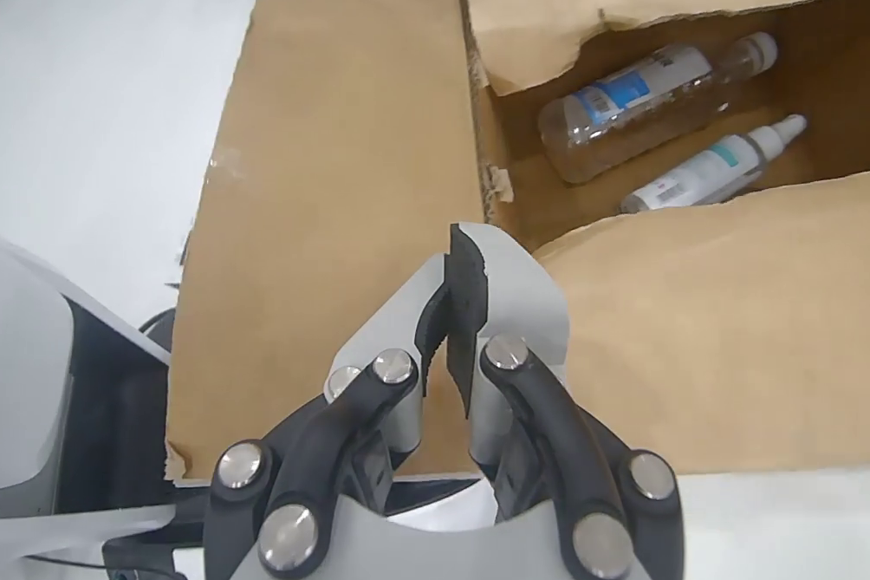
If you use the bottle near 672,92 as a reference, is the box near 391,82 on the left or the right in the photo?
left

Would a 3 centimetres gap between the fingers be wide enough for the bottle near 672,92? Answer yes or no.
No

